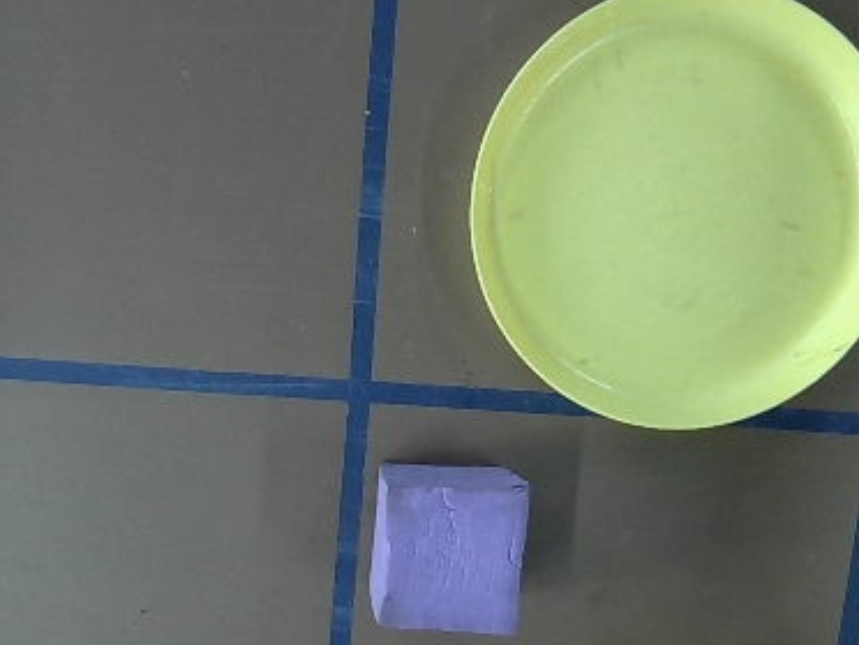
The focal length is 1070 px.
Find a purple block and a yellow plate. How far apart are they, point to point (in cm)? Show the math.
Purple block: pixel (451, 521), depth ≈ 43.0 cm
Yellow plate: pixel (691, 195), depth ≈ 46.1 cm
Gap across the image ≈ 17.6 cm
Depth gap = 46.1 - 43.0 = 3.1 cm
Distance = √(gap across the image² + depth gap²) = √(17.6² + 3.1²) = 17.9 cm
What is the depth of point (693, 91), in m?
0.454
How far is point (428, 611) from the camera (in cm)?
43.5
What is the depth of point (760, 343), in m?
0.469
